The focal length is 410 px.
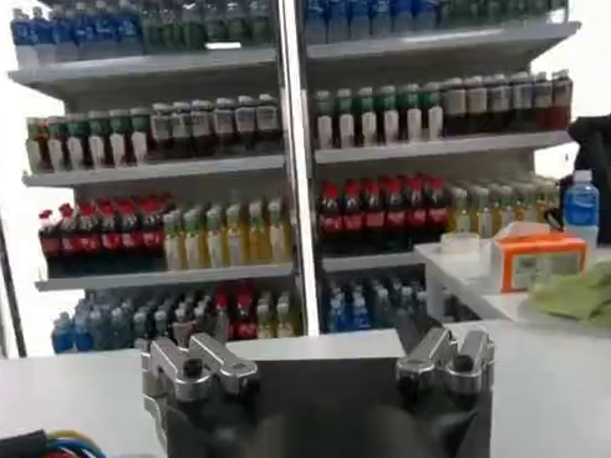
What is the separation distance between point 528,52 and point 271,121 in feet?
3.221

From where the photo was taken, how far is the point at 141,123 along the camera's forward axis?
1.394 meters

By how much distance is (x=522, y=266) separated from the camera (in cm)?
75.4

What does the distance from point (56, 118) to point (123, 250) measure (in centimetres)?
50.8

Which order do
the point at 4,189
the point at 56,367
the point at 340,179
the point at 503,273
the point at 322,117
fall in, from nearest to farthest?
the point at 56,367
the point at 503,273
the point at 322,117
the point at 340,179
the point at 4,189

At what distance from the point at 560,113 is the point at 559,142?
0.093m

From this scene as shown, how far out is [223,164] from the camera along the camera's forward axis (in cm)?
134.9

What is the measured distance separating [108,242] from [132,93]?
61.7 cm

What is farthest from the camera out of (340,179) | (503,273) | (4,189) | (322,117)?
(4,189)

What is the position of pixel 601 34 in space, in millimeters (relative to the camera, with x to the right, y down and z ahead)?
(1192, -783, 1660)

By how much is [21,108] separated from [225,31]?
1229mm

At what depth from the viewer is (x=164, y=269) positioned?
1395 millimetres

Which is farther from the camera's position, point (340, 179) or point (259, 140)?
point (340, 179)

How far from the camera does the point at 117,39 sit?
1390 millimetres

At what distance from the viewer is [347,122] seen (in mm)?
1362

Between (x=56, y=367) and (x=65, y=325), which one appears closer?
(x=56, y=367)

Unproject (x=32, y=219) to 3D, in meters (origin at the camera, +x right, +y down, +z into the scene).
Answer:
(-1.348, -0.046, 2.019)

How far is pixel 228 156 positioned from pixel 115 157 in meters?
0.381

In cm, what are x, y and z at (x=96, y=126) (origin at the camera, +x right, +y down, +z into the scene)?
(-70.9, -34.8, 139.4)

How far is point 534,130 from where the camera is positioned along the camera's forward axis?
4.551 feet

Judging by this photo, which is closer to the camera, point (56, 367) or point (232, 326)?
point (56, 367)

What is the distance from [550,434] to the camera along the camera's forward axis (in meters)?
0.384

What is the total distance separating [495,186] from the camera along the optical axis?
4.541 ft
